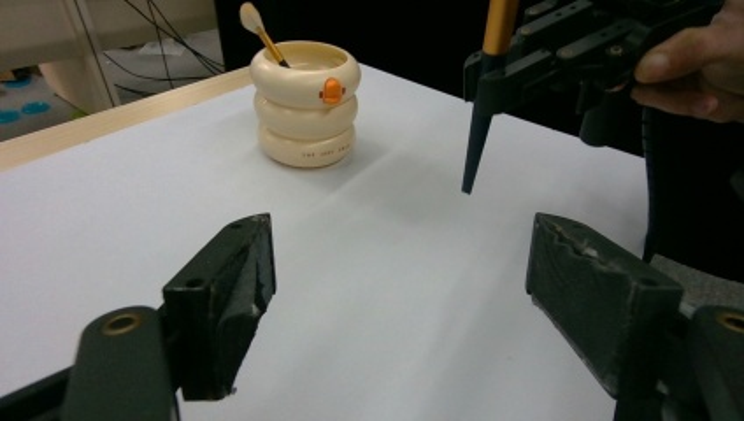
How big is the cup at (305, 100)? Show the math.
True size ≈ 13.3 cm
Opposite edges: (305, 41), (305, 167)
Size in the image = 167 - 41 = 126 px
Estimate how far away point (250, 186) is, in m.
0.357
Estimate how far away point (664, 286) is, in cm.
6.5
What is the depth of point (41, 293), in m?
0.251
